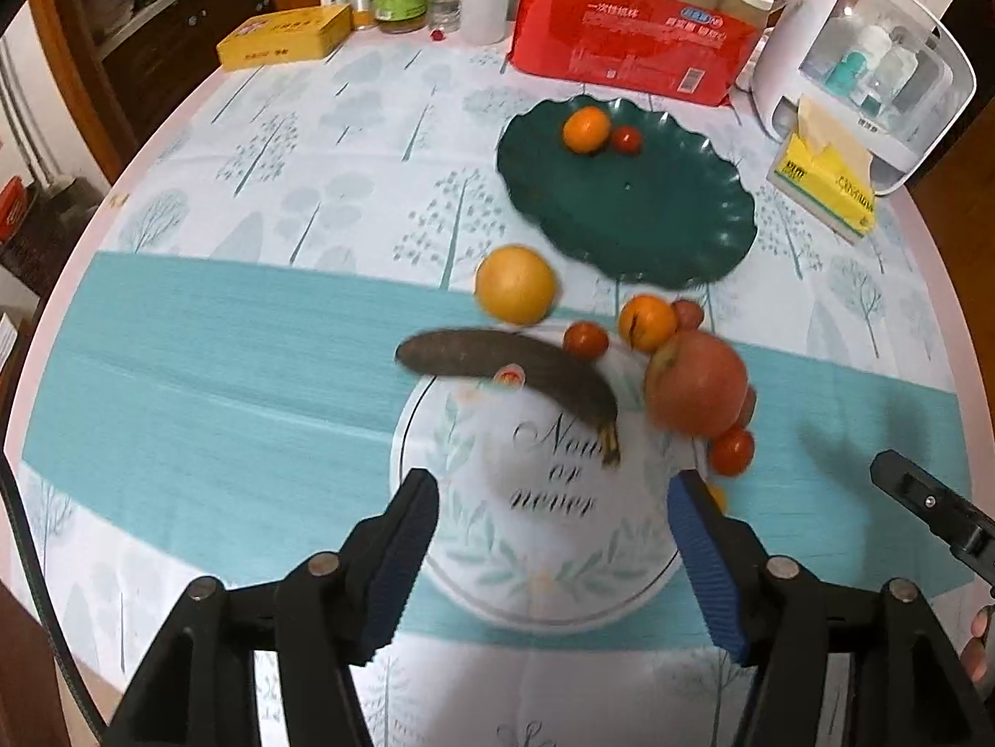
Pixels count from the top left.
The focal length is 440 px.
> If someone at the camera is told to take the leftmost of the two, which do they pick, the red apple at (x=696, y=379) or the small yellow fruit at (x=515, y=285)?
The small yellow fruit
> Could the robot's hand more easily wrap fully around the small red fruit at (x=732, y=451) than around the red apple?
Yes
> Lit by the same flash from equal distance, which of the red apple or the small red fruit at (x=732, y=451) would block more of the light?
The red apple
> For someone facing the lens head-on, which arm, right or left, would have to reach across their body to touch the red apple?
Right
